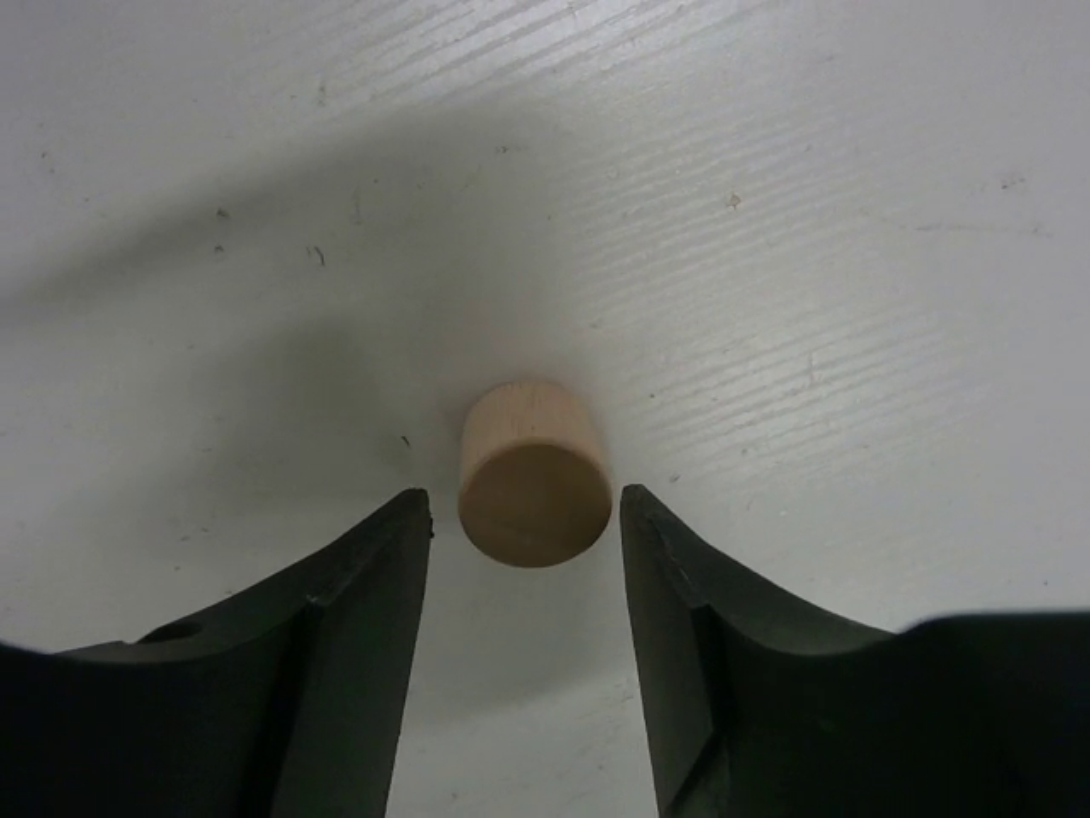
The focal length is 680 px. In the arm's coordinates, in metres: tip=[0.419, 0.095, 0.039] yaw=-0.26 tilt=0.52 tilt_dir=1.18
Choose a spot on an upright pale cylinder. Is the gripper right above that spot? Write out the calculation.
Upright pale cylinder: at (533, 472)
Where the gripper would land: (524, 500)
Gap right in the image ≈ 0.001 m
Gap up in the image ≈ 0.017 m
Image right, in the arm's axes = (cos(yaw), sin(yaw)) = (cos(-0.26), sin(-0.26)) = (0.966, -0.257)
Image up, in the arm's axes = (-sin(yaw), cos(yaw)) = (0.257, 0.966)
Move = gap right * image right + gap up * image up = 0.001 * (0.966, -0.257) + 0.017 * (0.257, 0.966) = (0.005, 0.016) m
Target = tip + move = (0.419, 0.095) + (0.005, 0.016) = (0.424, 0.111) m
Length of the move = sqrt(0.005^2 + 0.016^2) = 0.017 m
Lined up (within 0.02 m)? 0.017 < 0.02, so yes
